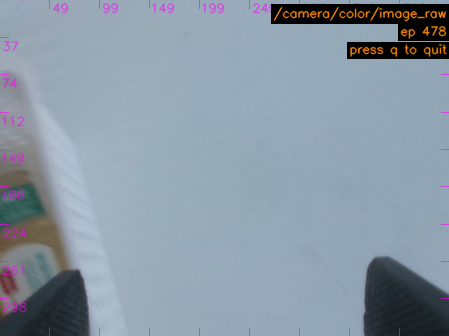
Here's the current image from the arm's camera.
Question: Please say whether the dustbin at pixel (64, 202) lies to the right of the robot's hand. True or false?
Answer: False

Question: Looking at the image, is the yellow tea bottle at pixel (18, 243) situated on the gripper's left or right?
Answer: left

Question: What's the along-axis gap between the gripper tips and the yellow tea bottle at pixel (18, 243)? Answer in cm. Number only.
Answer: 17.4

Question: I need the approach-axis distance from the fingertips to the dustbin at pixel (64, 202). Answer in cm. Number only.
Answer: 17.1

